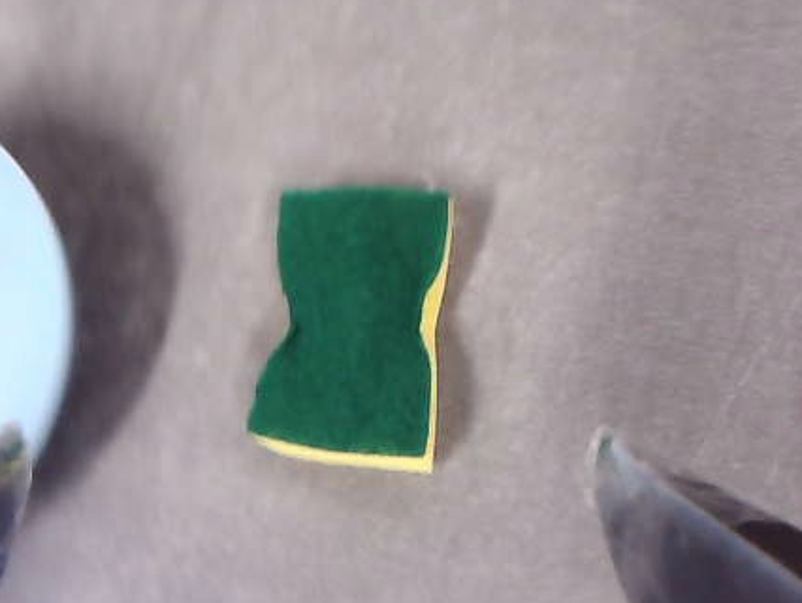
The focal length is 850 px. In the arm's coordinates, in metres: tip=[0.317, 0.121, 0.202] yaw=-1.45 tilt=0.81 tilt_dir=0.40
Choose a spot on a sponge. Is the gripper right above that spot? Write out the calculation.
Sponge: at (345, 391)
Where the gripper would land: (453, 562)
Error right in the image ≈ -0.030 m
Error up in the image ≈ 0.054 m
Image right, in the arm's axes = (cos(yaw), sin(yaw)) = (cos(-1.45), sin(-1.45)) = (0.121, -0.993)
Image up, in the arm's axes = (-sin(yaw), cos(yaw)) = (0.993, 0.121)
Move = error right × image right + error up × image up = -0.030 × (0.121, -0.993) + 0.054 × (0.993, 0.121) = (0.050, 0.036) m
New position = tip + move = (0.317, 0.121) + (0.050, 0.036) = (0.367, 0.157) m
Length of the move = √(0.050² + 0.036²) = 0.062 m
Lined up (within 0.02 m)? 0.062 ≥ 0.02, so no
